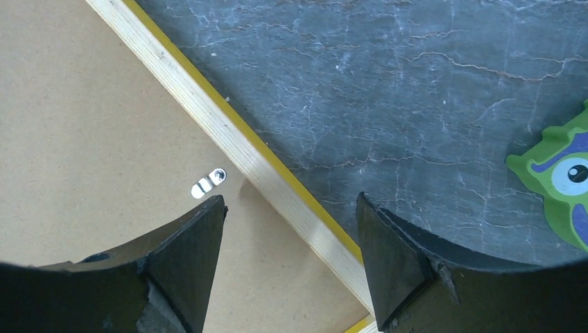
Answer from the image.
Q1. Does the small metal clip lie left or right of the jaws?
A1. left

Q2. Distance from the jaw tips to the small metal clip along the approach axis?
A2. 0.023 m

